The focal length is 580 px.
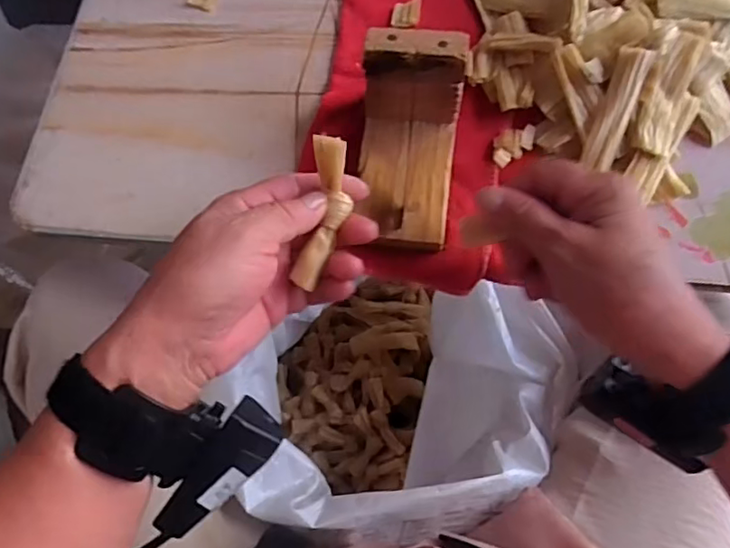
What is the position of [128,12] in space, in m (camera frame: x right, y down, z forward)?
(-0.186, -0.206, 0.460)

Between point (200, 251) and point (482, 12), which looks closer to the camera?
point (200, 251)

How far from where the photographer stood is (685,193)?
1.226ft

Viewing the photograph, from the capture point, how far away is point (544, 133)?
0.391 m

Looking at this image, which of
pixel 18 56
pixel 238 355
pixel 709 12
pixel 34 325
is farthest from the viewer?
pixel 18 56

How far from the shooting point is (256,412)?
11.69 inches

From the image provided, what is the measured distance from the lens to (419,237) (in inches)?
14.22

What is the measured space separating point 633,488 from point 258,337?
0.288m

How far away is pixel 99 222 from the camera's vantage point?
397 millimetres

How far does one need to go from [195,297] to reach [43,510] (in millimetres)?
107

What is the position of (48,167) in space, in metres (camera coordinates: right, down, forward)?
(-0.224, -0.075, 0.413)

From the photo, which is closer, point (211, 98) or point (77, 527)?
point (77, 527)

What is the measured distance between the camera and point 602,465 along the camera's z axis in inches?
16.74

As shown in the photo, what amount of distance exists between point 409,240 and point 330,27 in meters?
0.191

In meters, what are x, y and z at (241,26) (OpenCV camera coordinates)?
(-0.095, -0.190, 0.449)

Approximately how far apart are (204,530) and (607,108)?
1.264ft

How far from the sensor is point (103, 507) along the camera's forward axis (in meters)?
0.256

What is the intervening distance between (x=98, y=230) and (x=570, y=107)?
1.062 feet

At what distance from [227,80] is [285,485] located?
0.978 ft

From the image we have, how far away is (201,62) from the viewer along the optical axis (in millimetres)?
437

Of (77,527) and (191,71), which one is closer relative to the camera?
(77,527)

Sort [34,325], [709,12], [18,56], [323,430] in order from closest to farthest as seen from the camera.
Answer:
1. [709,12]
2. [34,325]
3. [323,430]
4. [18,56]

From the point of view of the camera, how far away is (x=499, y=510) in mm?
439
